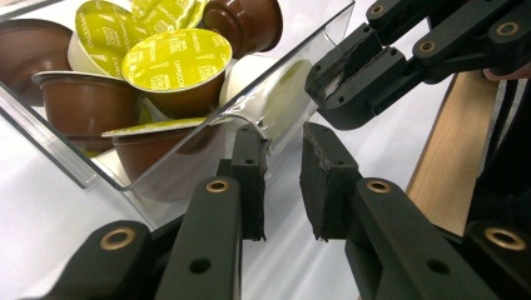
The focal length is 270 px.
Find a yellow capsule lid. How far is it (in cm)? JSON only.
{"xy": [182, 56], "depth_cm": 12.3}
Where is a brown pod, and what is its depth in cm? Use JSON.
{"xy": [246, 20], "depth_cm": 16.0}
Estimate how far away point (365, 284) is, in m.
0.064
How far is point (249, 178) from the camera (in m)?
0.075
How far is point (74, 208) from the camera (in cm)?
17.7
